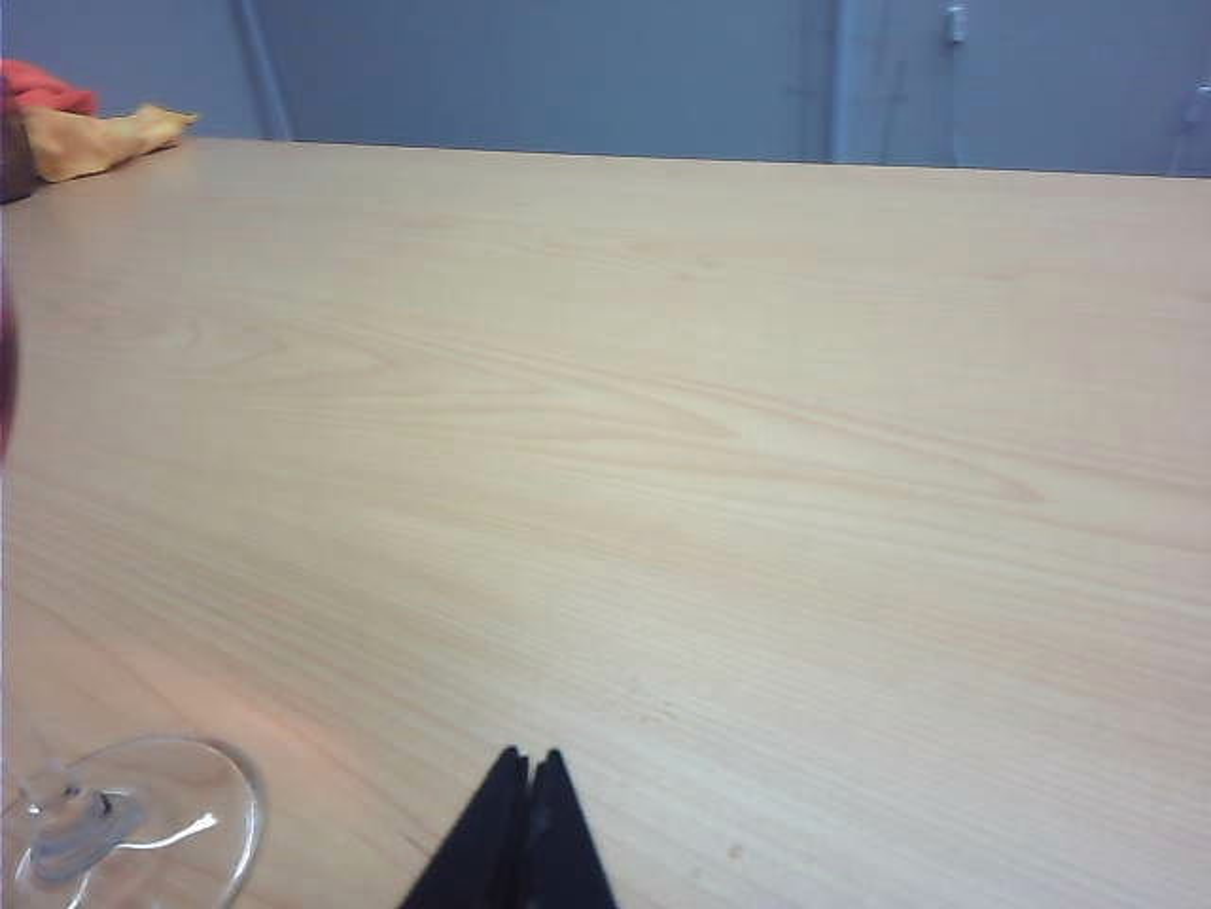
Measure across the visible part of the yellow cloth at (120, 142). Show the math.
Physical size: about 15.8 cm
Edge pixels: (31, 144), (177, 141)
Size in the image = sqrt((177 - 31)^2 + (144 - 141)^2) = 146 px
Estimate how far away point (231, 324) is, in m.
0.51
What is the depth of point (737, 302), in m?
0.46
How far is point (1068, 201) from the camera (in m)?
0.52
